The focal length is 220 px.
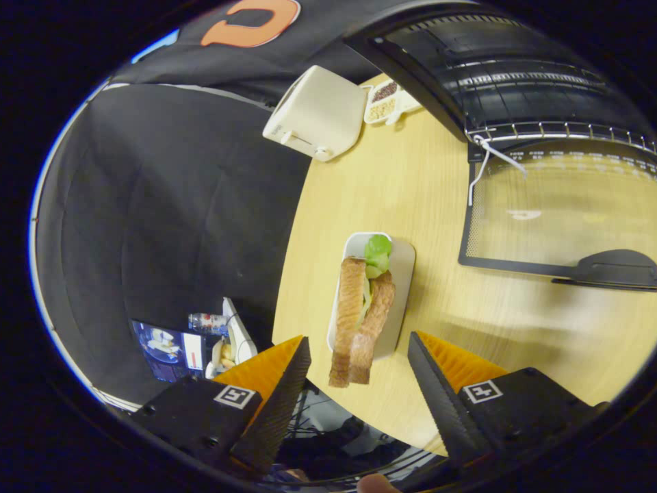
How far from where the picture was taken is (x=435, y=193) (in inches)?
9.07

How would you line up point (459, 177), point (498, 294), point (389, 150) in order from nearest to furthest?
point (498, 294) → point (459, 177) → point (389, 150)

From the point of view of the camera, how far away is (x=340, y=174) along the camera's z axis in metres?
0.400

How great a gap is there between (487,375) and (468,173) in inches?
9.11

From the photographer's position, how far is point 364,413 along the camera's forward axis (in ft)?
0.738

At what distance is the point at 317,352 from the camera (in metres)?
0.343

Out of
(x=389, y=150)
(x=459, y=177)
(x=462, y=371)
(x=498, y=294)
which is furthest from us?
(x=389, y=150)

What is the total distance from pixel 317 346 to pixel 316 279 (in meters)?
0.137

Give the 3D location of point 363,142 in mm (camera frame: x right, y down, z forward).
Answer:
(60, -226, 368)

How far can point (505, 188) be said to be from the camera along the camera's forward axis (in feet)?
0.519

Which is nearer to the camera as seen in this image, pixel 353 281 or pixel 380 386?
pixel 353 281

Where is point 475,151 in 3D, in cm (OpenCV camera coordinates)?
(14.3, -11.3, 16.5)

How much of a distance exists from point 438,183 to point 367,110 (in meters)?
0.260

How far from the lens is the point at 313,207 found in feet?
1.477

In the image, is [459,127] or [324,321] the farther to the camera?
[324,321]

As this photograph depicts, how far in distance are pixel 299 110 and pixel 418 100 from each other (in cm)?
19.5

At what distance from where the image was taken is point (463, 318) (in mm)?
167

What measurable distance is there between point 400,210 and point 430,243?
0.232 ft

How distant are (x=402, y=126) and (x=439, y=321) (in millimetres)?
335

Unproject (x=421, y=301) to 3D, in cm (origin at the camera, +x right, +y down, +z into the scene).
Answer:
(9.6, 6.7, 21.1)

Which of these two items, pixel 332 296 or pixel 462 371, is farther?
pixel 332 296

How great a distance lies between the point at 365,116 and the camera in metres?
0.350

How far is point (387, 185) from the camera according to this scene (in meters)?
0.297
